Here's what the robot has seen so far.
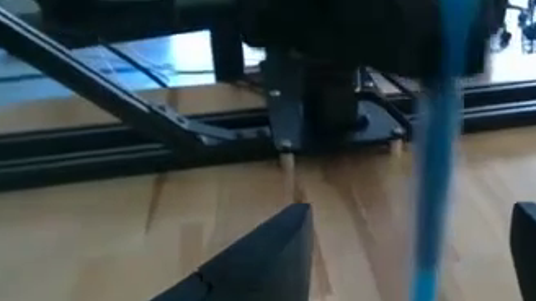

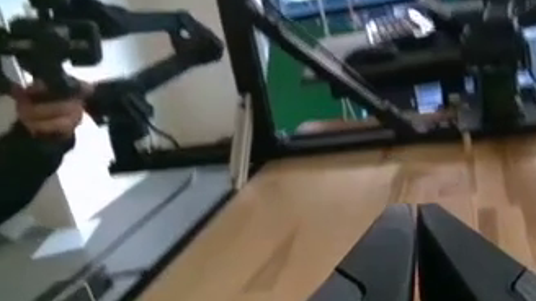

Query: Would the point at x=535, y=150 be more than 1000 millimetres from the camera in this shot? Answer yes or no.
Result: no
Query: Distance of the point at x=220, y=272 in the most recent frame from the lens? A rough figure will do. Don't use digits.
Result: five hundred thirty-one millimetres
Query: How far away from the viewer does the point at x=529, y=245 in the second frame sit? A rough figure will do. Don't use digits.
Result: four hundred twenty-nine millimetres
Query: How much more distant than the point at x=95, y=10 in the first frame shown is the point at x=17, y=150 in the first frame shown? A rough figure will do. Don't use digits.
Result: three hundred seventy-six millimetres
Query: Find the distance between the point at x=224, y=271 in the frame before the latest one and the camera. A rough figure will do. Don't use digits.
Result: seventy-six millimetres
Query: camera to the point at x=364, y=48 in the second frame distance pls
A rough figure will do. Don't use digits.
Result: one thousand seventy millimetres
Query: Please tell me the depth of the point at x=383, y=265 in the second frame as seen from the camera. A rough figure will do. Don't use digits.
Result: seventy-four millimetres
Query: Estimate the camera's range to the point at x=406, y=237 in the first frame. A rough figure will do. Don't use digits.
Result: four hundred one millimetres
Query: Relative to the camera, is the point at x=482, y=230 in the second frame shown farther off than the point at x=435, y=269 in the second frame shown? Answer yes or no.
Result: yes
